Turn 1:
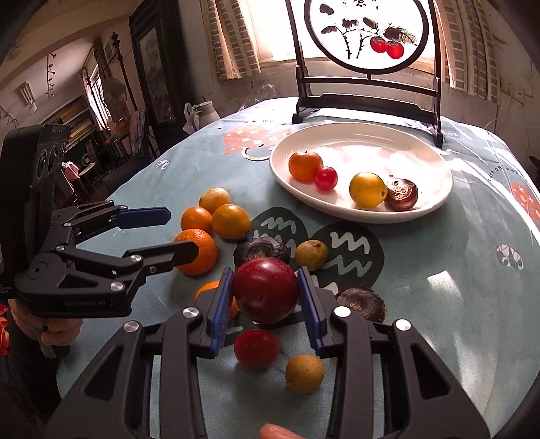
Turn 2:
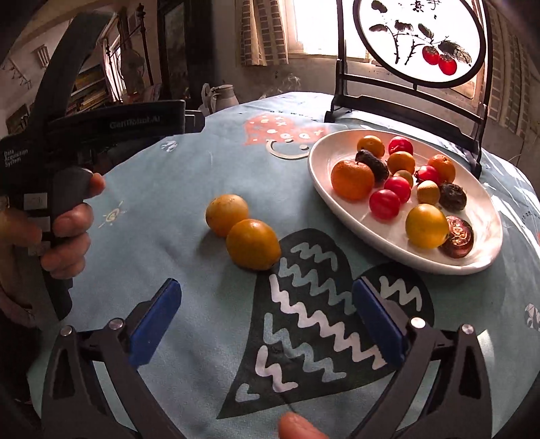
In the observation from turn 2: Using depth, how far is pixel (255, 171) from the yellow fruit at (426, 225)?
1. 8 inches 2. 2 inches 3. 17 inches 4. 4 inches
1. 8 inches
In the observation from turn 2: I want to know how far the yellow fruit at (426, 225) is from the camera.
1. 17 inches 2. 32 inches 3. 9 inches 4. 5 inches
4. 5 inches
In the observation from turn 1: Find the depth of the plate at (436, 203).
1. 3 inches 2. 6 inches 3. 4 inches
2. 6 inches
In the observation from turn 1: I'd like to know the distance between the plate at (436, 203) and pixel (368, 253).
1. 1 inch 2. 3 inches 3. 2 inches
2. 3 inches
